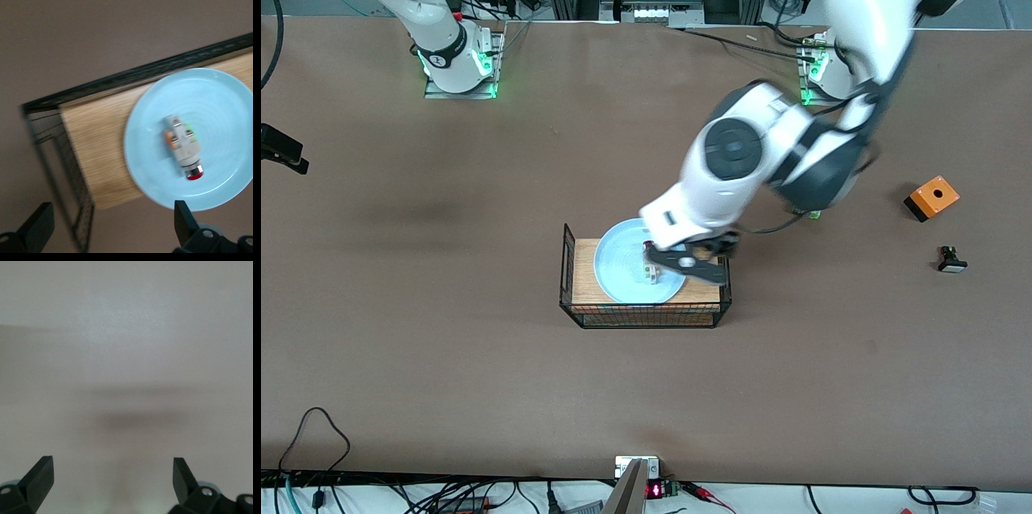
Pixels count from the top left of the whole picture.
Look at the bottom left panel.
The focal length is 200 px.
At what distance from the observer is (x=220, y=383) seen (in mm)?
567

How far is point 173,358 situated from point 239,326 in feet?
0.639

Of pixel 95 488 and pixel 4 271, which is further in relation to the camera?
pixel 95 488

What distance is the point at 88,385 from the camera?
57.4cm

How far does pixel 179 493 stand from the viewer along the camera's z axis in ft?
0.413

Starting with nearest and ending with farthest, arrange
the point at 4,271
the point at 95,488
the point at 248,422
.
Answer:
the point at 4,271
the point at 248,422
the point at 95,488

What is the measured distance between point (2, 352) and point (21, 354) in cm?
5.4

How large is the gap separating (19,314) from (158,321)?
37.3cm

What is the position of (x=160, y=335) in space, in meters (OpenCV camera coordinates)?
(0.090, -0.139, 0.547)

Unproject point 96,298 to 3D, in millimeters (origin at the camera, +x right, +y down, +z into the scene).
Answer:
(-79, -234, 533)

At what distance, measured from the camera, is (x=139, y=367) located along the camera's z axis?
0.563 m

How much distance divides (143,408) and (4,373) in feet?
1.321

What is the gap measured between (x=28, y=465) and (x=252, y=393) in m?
0.694

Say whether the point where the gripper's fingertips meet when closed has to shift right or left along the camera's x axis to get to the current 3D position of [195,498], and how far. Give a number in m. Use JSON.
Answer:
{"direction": "right", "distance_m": 0.044}

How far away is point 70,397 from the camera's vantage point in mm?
581

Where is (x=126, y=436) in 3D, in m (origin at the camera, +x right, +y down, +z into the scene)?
(-0.001, 0.145, 0.599)

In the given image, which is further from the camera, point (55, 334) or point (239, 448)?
point (239, 448)

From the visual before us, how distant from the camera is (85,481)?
627mm

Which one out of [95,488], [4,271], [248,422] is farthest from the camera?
[95,488]

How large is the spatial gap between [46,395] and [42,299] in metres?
0.258

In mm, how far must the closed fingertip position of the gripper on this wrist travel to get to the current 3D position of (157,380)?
423

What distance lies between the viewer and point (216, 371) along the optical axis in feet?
1.841

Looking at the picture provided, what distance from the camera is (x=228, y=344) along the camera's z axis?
548 millimetres

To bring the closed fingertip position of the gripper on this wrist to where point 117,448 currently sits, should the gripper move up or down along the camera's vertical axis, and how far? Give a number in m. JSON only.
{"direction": "down", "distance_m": 0.121}

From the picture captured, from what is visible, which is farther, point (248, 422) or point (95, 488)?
point (95, 488)

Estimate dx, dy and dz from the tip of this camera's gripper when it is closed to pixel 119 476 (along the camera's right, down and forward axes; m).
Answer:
(-0.013, 0.214, 0.459)

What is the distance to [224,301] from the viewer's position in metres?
0.528
